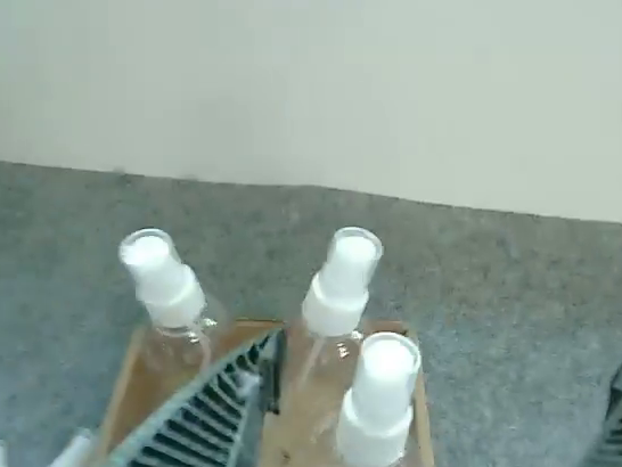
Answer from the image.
> Which is nearest the camera out of the spot at pixel x=72, y=366 and the spot at pixel x=292, y=125?
spot at pixel x=72, y=366
> How far is the spot at pixel x=301, y=6 from me, looking through this camera in cm? Just the number.
32.7
> Between the spot at pixel x=49, y=366 and the spot at pixel x=378, y=145, which is further from where the shot was taken?
spot at pixel x=378, y=145
> how far the spot at pixel x=288, y=218 from the spot at pixel x=301, y=6
I need it in cm. Just the number.
15.0
> What distance is there between the spot at pixel x=292, y=125 and the pale wall at x=327, y=75 in cm? Just the number.
5.0
> I'd like the distance from the camera to the pale wall at x=327, y=75. I need it in cm. Just the number.
35.4
> Compute the depth of the spot at pixel x=288, y=141 in camera coordinates. I need it in cm. Just the number.
39.7
> Estimate how far from the lens the spot at pixel x=288, y=218 is. I need it in cm. Just the number.
40.0
